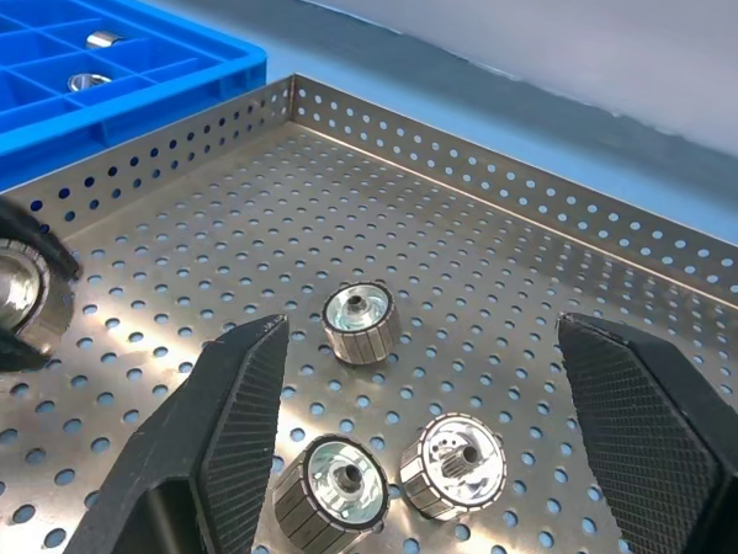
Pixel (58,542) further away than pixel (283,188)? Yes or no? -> No.
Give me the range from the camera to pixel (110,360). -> 23.2 centimeters.
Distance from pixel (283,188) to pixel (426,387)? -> 19.0 centimeters.
